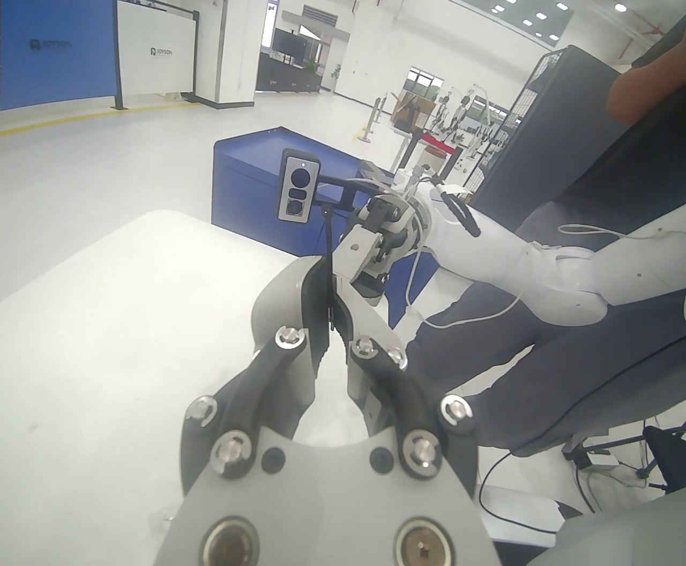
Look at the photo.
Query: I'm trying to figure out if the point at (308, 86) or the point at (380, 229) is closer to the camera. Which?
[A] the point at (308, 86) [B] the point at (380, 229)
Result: [B] the point at (380, 229)
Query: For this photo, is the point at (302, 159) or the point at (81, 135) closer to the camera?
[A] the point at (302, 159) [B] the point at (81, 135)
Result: [A] the point at (302, 159)
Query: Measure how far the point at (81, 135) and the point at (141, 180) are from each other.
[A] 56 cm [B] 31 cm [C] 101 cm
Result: [C] 101 cm
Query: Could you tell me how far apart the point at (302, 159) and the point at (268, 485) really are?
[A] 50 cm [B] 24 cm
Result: [B] 24 cm
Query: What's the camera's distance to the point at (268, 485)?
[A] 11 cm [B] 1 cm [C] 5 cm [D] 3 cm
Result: [C] 5 cm
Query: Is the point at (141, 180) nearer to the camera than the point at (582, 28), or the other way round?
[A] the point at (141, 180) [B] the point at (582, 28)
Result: [A] the point at (141, 180)
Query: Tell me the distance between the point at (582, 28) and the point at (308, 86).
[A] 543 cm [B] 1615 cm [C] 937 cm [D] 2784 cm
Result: [A] 543 cm
